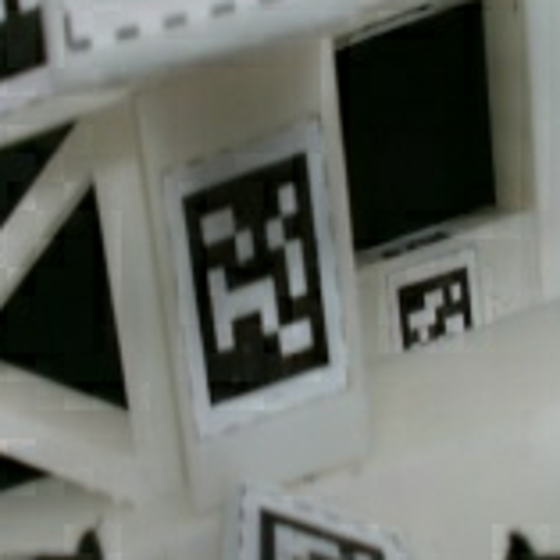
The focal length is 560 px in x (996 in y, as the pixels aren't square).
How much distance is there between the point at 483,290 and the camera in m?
0.170

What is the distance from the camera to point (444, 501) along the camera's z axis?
95 mm

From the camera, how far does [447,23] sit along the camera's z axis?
0.618ft

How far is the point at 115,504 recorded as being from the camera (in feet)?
0.346

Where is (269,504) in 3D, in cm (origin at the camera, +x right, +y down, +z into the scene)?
(-0.2, 2.0, 9.0)

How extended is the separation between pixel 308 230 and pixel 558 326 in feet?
0.185

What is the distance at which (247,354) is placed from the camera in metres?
0.093

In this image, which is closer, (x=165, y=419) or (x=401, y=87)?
(x=165, y=419)

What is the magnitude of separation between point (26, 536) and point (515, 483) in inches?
3.50

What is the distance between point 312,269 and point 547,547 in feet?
0.158

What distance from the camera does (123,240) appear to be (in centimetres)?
9.8

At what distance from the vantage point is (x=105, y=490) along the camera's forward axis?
0.103m

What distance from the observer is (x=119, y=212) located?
0.097 metres

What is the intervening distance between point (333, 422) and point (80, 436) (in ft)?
0.154

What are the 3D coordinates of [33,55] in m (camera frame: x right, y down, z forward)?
(-0.038, -0.019, 0.086)

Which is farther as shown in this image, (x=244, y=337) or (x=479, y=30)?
(x=479, y=30)

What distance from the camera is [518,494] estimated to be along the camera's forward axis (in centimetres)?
9.5

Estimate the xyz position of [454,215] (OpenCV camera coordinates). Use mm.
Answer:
(60, -12, 194)

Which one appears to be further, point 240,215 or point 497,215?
point 497,215

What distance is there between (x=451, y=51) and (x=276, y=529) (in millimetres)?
135
